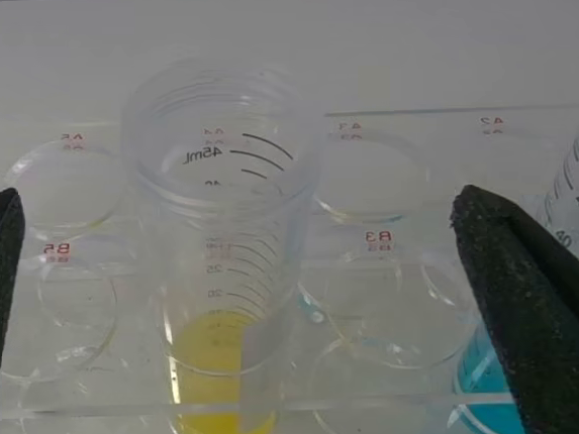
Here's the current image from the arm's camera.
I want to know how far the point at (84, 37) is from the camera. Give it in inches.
12.4
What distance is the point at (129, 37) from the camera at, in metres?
0.318
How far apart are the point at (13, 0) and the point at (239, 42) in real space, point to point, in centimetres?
12.8
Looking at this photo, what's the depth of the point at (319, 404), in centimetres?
20.4
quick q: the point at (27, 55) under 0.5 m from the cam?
yes
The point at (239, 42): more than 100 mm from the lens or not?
yes
